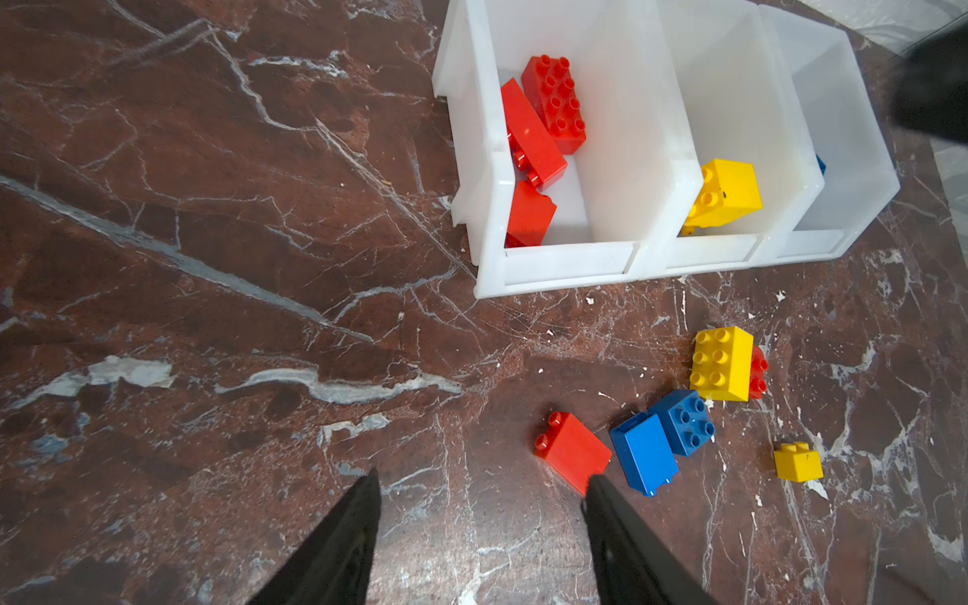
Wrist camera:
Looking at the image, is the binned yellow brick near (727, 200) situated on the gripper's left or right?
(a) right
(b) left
(a)
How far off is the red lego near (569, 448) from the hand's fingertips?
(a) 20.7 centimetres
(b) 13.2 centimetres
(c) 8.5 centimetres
(b)
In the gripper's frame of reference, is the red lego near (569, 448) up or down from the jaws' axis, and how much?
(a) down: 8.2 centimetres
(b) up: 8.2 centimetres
(a)
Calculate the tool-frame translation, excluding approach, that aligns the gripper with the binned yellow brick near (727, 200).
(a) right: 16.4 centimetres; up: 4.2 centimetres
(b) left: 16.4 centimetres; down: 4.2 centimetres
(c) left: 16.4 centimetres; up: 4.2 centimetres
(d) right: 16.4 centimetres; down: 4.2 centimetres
(a)
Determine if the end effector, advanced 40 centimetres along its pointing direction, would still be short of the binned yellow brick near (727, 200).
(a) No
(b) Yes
(a)
